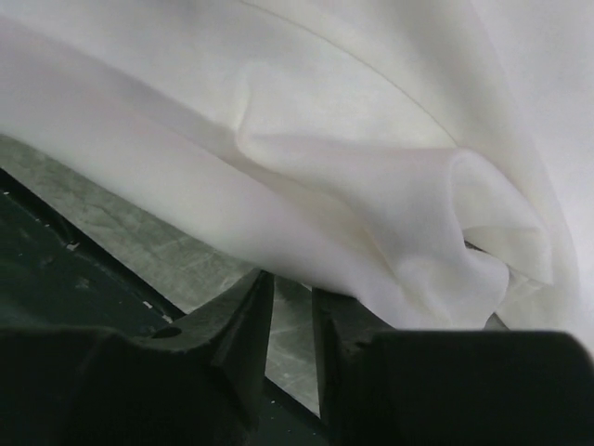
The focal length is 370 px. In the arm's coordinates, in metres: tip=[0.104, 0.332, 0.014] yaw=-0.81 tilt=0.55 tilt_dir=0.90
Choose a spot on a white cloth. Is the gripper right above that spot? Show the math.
White cloth: pixel (332, 141)
Where the gripper would land: (292, 262)
Error right in the image ≈ 0.016 m
Error up in the image ≈ 0.050 m
Image right, in the arm's axes = (cos(yaw), sin(yaw)) = (cos(-0.81), sin(-0.81)) = (0.689, -0.724)
Image up, in the arm's axes = (-sin(yaw), cos(yaw)) = (0.724, 0.689)
Move = error right × image right + error up × image up = 0.016 × (0.689, -0.724) + 0.050 × (0.724, 0.689) = (0.047, 0.023) m
Target = tip + move = (0.104, 0.332) + (0.047, 0.023) = (0.151, 0.355) m
Distance to move = √(0.047² + 0.023²) = 0.052 m
Lined up (within 0.02 m)? 0.052 ≥ 0.02, so no
